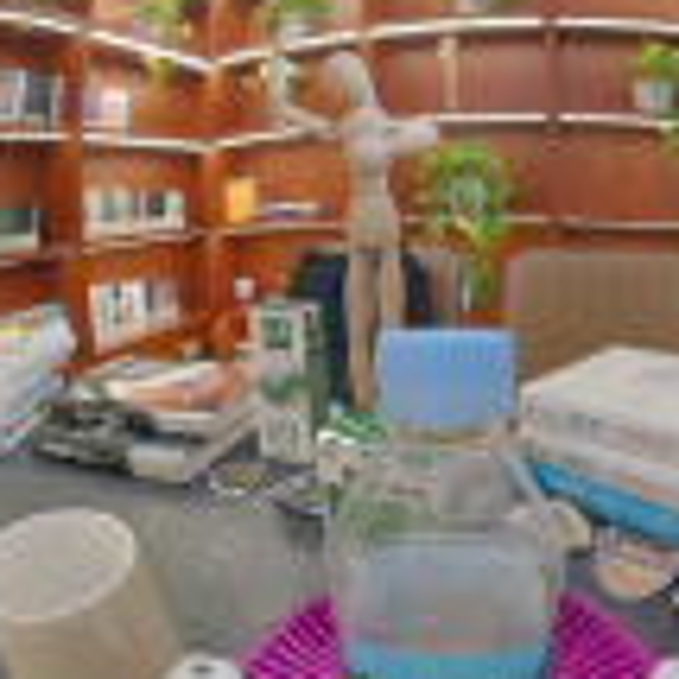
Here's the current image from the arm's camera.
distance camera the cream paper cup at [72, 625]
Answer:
Its depth is about 15.5 cm.
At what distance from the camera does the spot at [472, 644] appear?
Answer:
Roughly 8.9 cm.
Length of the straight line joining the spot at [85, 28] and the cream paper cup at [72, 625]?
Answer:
About 217.2 cm, straight-line.
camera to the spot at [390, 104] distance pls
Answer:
That's 231.4 cm.
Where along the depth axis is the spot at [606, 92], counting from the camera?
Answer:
I'd say 195.8 cm.
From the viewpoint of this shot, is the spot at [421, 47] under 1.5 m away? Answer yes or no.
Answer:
No.
